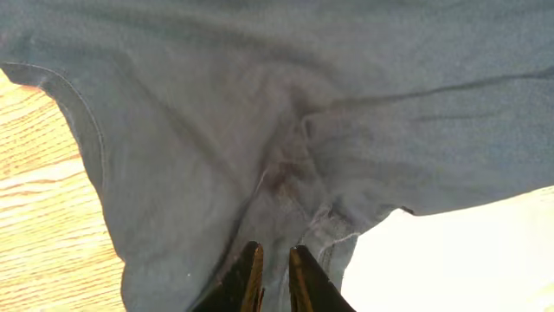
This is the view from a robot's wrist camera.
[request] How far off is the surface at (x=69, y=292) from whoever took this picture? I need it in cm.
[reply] Roughly 20.4 cm.
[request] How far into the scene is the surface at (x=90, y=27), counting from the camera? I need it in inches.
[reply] Looks like 7.9 in.
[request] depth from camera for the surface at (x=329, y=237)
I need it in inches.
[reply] Depth: 7.0 in.
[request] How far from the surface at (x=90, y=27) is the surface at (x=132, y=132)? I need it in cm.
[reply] Close to 8.3 cm.
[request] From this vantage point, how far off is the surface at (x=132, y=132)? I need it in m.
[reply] I'd say 0.198 m.
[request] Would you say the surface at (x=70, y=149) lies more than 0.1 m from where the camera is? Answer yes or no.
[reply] Yes.
